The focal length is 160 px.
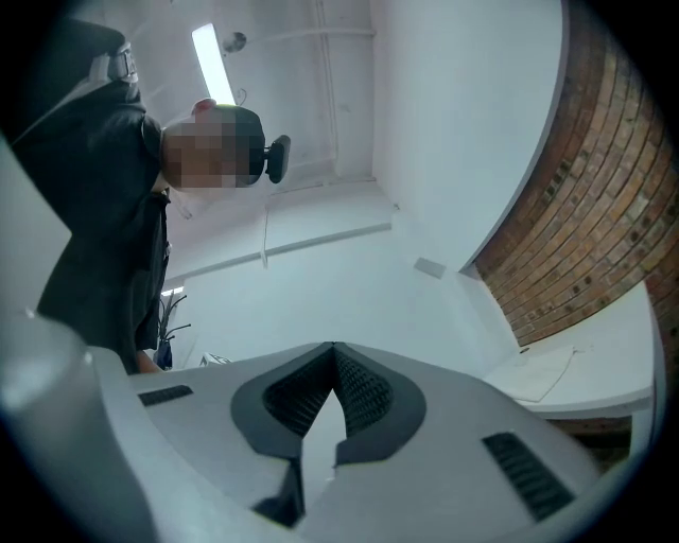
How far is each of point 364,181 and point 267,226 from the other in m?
1.31

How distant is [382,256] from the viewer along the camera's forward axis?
1.32 m

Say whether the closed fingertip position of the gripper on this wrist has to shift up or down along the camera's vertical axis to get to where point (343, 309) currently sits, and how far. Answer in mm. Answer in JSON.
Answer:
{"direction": "down", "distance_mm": 245}

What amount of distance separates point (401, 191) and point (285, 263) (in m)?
1.29

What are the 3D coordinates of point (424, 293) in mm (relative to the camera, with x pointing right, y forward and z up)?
(648, 1093, -201)

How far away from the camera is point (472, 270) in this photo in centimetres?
97.1

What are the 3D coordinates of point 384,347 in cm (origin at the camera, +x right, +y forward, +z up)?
(29.2, 91.1, -50.5)

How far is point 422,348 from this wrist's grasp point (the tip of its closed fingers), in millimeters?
1050

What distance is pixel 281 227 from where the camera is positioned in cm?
155.0

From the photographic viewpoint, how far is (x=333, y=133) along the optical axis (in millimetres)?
1497

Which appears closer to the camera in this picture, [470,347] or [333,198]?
[470,347]

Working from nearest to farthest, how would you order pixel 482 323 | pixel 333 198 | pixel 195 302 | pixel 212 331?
pixel 482 323
pixel 212 331
pixel 195 302
pixel 333 198

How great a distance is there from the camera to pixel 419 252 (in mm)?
1134

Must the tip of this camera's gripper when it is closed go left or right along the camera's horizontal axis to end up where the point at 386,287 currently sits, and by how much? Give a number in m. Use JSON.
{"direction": "right", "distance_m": 0.372}

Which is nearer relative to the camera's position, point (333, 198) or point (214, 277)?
point (214, 277)

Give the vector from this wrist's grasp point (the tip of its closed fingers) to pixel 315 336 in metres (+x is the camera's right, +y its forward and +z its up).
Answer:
(-0.136, 0.883, -0.408)

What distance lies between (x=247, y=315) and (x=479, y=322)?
160.4 cm

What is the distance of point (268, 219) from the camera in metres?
1.65

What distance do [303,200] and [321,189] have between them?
0.30 metres

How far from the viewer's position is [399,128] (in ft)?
3.57

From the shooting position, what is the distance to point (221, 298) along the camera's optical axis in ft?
3.89

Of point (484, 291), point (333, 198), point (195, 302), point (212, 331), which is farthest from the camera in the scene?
point (333, 198)

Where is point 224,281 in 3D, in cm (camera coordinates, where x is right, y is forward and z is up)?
(-103.3, 128.2, -14.1)

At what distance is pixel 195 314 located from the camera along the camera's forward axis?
110.6 centimetres

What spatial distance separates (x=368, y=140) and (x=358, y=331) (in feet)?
6.58

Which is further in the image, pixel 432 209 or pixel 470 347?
pixel 432 209

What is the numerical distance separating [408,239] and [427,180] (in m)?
0.48
